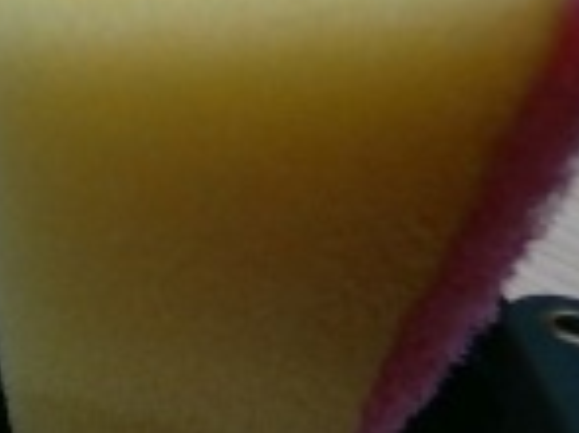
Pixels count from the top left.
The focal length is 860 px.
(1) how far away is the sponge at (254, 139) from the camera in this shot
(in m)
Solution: Maybe 0.041 m.
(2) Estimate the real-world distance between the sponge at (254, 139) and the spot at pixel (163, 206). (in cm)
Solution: Best guess: 0.6 cm.
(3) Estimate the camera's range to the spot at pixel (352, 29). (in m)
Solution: Approximately 0.037 m.
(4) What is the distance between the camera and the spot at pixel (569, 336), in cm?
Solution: Close to 8.0 cm.
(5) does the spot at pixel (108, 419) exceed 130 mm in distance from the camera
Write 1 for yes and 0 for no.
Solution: 0
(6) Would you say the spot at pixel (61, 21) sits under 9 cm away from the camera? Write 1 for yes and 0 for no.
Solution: 1
